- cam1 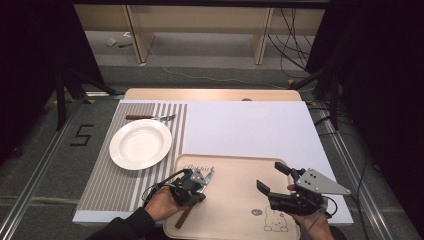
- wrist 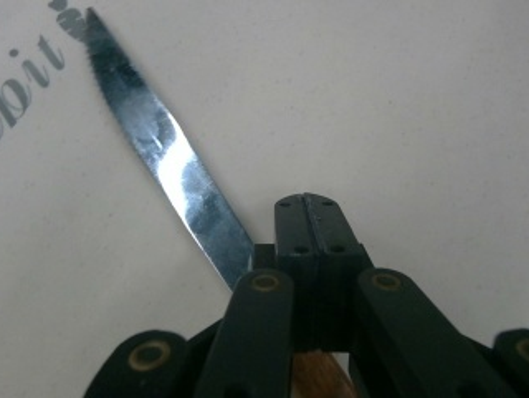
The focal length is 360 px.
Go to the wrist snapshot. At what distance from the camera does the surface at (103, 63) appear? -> 12.4 cm
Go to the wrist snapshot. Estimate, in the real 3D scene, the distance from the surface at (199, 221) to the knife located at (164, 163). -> 2.2 cm
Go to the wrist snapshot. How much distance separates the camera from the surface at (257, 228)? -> 11.5 cm
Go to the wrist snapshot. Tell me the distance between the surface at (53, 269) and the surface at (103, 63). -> 6.9 cm
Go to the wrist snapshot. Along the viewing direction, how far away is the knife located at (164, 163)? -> 11.8 cm
